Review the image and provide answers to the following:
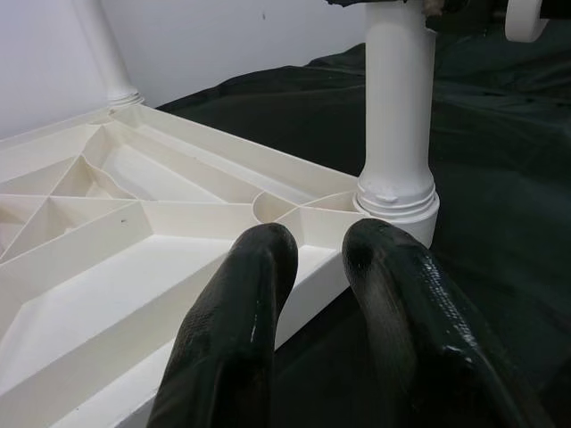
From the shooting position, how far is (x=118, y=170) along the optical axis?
423 millimetres

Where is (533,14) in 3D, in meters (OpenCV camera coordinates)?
(0.099, -0.080, 0.147)

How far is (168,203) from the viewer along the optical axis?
0.951 ft

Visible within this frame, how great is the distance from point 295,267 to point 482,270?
17.8 cm

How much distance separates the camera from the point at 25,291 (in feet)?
0.849

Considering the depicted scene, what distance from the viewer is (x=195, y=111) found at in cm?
59.3

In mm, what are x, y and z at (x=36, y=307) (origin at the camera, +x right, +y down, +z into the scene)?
(-177, 66, 256)

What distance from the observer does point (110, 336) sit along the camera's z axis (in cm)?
17.6

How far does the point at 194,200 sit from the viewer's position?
0.343 metres

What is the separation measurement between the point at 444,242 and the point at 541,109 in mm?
307

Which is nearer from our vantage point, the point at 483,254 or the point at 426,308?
the point at 426,308

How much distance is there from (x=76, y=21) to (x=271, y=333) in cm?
61.1

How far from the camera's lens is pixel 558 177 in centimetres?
30.7

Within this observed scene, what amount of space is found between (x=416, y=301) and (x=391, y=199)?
0.174 m

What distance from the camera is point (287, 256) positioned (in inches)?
3.59

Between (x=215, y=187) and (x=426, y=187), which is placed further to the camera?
(x=215, y=187)

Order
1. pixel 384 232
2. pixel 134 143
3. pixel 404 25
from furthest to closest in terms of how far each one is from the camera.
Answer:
pixel 134 143 > pixel 404 25 > pixel 384 232

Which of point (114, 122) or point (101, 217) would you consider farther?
point (114, 122)

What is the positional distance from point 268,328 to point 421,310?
1.03 inches

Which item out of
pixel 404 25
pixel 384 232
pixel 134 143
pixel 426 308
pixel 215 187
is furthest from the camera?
pixel 134 143

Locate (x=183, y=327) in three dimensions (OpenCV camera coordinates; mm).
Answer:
(-19, 20, 65)

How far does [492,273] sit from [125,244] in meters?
0.271

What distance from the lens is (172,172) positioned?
0.402m
